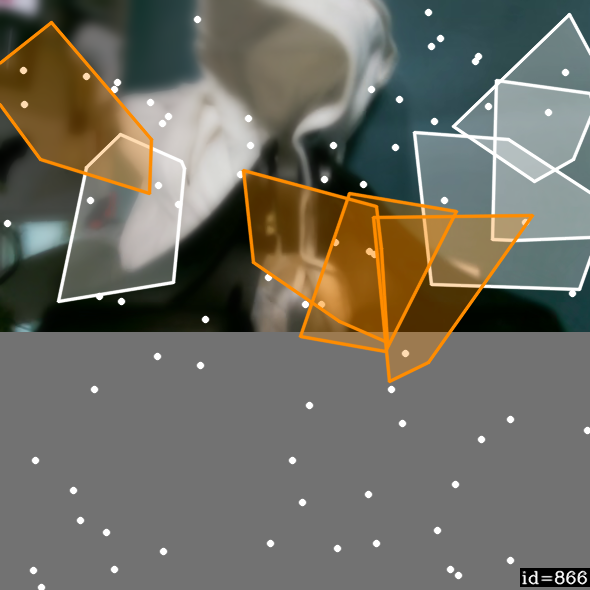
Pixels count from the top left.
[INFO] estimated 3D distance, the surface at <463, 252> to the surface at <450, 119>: 6 cm
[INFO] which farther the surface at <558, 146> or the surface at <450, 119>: the surface at <450, 119>
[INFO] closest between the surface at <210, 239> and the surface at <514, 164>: the surface at <210, 239>
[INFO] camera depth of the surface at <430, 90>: 13 cm
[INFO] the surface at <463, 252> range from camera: 12 cm
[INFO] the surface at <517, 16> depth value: 11 cm
